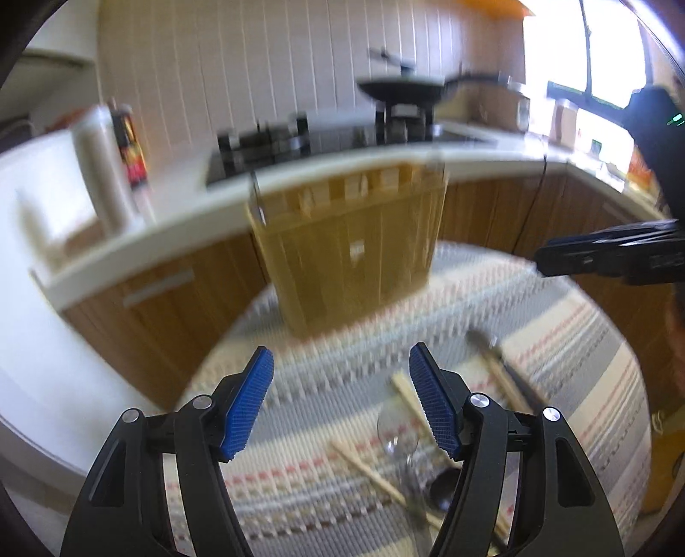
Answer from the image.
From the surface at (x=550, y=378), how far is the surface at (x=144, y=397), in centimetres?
76.0
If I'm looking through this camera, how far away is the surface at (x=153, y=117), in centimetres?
54.4
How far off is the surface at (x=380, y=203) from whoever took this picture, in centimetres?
20.2
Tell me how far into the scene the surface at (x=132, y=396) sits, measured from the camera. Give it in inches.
16.1
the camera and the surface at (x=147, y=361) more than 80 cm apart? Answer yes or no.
no
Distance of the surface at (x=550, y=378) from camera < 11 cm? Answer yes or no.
no
